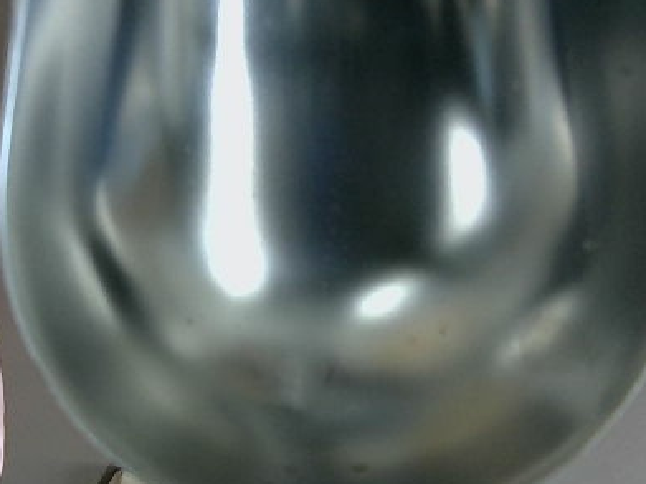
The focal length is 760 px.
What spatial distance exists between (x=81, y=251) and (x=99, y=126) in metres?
0.025

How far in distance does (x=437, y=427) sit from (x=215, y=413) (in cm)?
2.7

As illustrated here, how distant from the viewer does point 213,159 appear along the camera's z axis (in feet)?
0.380

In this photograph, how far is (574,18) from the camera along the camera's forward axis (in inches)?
6.45

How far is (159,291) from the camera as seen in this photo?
0.100 meters

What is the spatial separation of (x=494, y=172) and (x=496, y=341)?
37 millimetres

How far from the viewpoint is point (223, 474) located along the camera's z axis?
0.089 metres

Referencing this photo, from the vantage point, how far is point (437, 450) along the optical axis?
92mm

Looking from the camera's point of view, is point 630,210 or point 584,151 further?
point 630,210

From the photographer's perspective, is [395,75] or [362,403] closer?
[362,403]

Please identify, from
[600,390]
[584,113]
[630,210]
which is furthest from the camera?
[630,210]

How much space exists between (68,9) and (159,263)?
6.1cm

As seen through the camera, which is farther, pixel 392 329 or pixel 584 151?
pixel 584 151

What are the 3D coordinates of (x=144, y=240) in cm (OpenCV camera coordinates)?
(-2.5, 0.0, 10.5)

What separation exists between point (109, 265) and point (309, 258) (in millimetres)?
28

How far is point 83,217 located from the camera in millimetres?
107

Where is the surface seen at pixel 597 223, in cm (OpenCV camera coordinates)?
(4.8, -0.3, 13.9)

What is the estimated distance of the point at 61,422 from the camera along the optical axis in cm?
44.4

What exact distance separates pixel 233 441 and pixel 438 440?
2.5 cm

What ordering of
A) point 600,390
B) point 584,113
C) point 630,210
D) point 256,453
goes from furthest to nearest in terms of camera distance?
point 630,210
point 584,113
point 600,390
point 256,453

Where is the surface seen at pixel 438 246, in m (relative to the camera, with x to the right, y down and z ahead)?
(0.017, 0.001, 0.115)

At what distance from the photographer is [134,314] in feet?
0.321

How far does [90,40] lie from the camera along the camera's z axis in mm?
130
